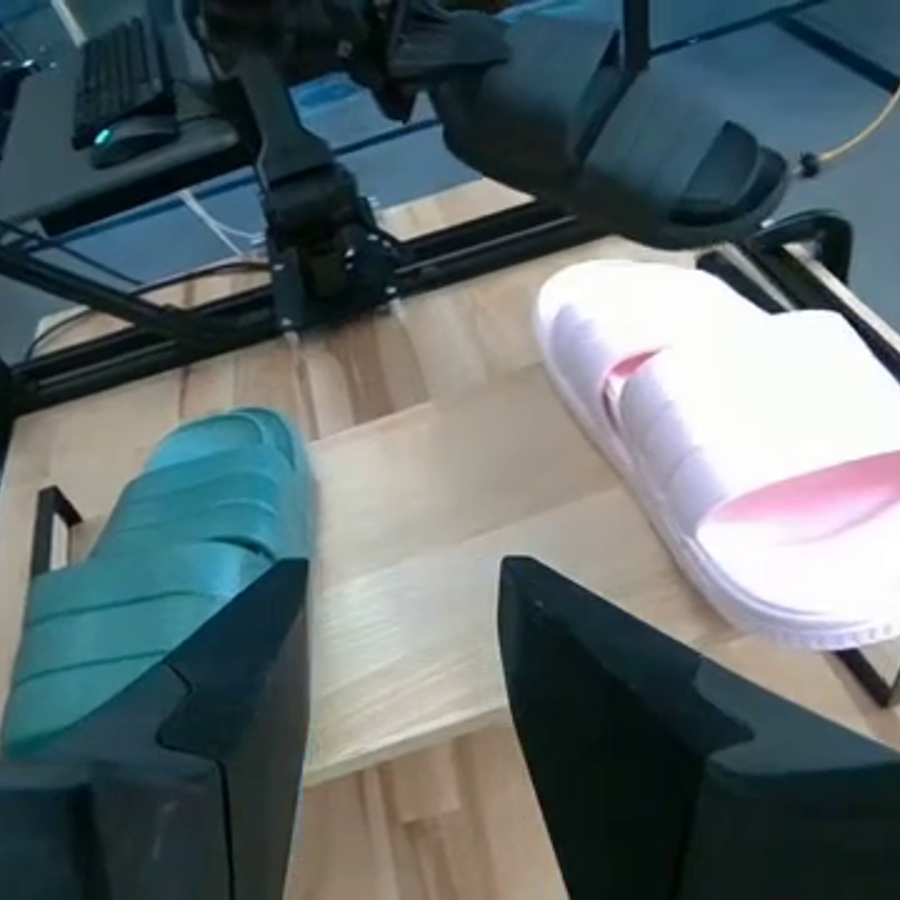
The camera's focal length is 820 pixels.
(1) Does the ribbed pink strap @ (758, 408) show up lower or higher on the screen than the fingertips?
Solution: higher
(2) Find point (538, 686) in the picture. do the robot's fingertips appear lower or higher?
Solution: higher
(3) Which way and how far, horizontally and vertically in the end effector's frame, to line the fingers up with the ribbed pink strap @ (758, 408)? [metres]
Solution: right by 0.145 metres / down by 0.035 metres
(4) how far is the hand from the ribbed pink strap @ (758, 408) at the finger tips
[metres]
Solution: 0.244 metres
